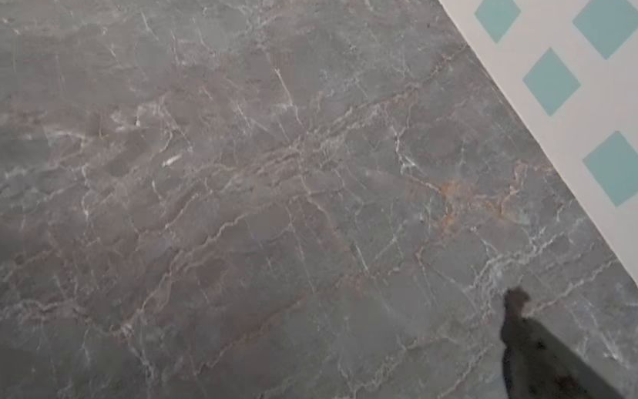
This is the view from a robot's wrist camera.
Input: Estimate the camera's range to the spot at pixel [391, 369]. Reply in plain English.
Output: Measured from the camera, the spot at pixel [391, 369] is 20.6 cm away.
Input: Could you estimate how far the spot at pixel [132, 73] is from the camera? Reply in plain English.
Output: Relative to the camera, the spot at pixel [132, 73] sits at a depth of 22.6 cm.
Input: What distance is there between the spot at pixel [292, 353] and the spot at pixel [552, 149]? Reply in plain English.
Output: The spot at pixel [292, 353] and the spot at pixel [552, 149] sit about 24.4 cm from each other.
